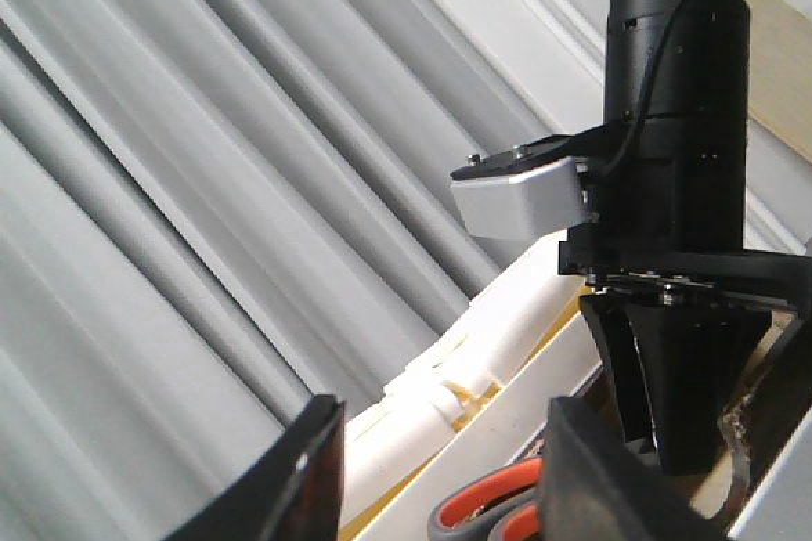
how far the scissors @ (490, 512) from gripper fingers 14.3 centimeters
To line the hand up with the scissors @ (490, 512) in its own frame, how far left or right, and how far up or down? right: 1.8 centimeters, down: 10.2 centimeters
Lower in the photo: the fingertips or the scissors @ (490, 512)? the scissors @ (490, 512)
